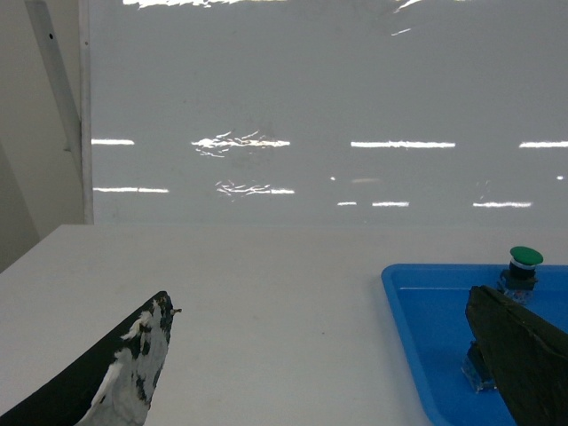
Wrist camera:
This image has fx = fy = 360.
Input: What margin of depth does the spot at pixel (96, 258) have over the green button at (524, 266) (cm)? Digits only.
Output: 14.6
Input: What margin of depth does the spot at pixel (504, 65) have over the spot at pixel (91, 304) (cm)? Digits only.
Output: 14.5
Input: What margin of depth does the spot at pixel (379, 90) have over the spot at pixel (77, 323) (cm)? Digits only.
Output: 18.4
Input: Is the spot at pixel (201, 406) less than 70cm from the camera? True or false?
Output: True
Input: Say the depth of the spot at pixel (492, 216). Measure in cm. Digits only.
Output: 69.0
